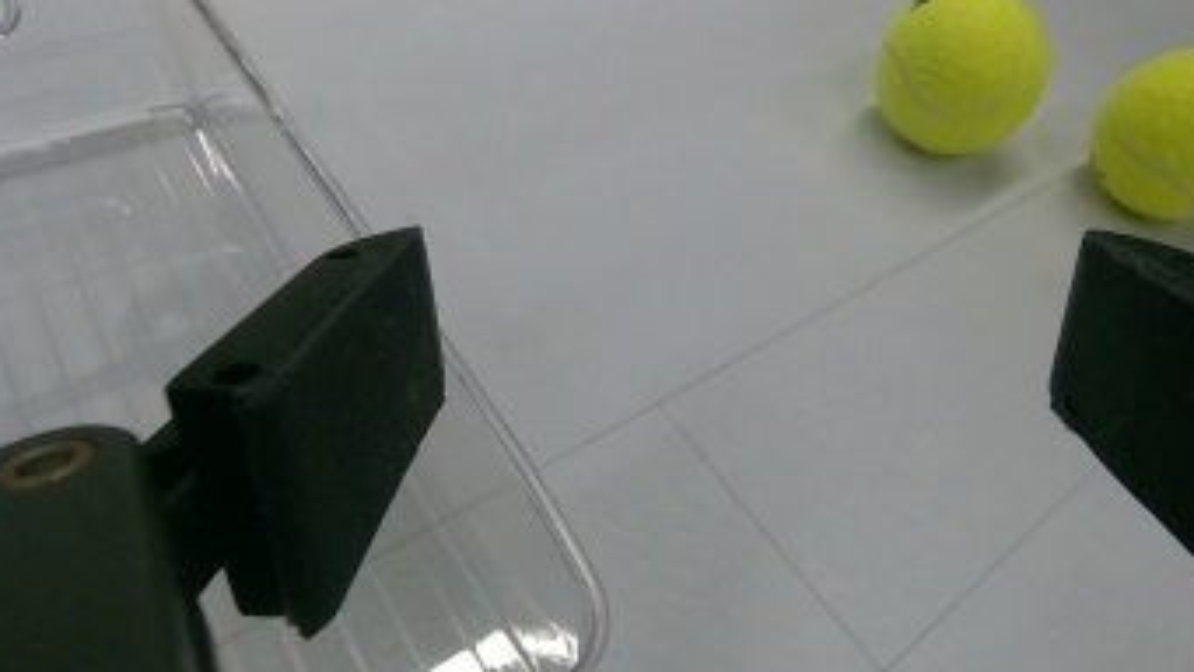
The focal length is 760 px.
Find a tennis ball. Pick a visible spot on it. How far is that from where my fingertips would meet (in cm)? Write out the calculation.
Where the fingertips would meet: at (733, 303), depth ≈ 10.8 cm
Tennis ball: at (964, 50), depth ≈ 27.7 cm
Ahead = object depth − fingertip depth = 27.7 − 10.8 = 16.9 cm
Right of the fingertips ≈ 9.2 cm
Down from the fingertips ≈ -10.0 cm
Distance = √(ahead² + right² + down²) = √(16.9² + 9.2² + (-10.0)²) = 21.7 cm
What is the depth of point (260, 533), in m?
0.068
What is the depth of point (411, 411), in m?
0.092
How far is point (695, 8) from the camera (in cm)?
36.5
